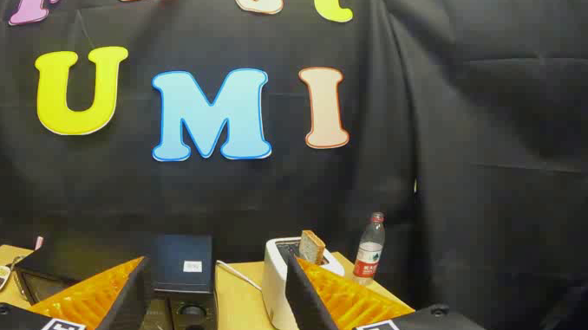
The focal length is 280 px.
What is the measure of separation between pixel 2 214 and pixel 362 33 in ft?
5.104

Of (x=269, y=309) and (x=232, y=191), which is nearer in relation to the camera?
(x=269, y=309)

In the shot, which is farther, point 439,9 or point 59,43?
point 439,9

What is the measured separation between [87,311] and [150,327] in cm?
37.5

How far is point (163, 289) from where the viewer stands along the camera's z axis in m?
0.326

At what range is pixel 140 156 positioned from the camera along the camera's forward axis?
75.6 cm

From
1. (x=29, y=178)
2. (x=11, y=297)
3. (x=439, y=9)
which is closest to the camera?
(x=11, y=297)

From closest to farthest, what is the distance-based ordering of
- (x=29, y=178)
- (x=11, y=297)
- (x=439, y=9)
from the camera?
(x=11, y=297) → (x=29, y=178) → (x=439, y=9)

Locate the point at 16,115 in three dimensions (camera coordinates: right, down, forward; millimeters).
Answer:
(-873, -177, 569)

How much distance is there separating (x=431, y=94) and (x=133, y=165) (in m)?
1.010

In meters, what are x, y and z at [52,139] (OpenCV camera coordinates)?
(-0.728, -0.086, 0.636)

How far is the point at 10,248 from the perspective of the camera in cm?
51.7

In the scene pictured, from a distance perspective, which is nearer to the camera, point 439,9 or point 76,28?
point 76,28

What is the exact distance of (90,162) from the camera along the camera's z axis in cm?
69.3

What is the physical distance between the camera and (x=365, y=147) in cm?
101.6

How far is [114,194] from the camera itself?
0.726 m

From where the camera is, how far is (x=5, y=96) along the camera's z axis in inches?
21.36

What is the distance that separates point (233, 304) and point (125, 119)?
0.670 metres

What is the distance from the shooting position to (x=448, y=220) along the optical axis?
0.789 m

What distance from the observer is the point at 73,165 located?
0.669 m

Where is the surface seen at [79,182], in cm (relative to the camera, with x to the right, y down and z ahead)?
(-63.8, 7.0, 67.9)

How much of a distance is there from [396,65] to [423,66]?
0.387 feet

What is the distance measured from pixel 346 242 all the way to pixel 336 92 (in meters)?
0.621
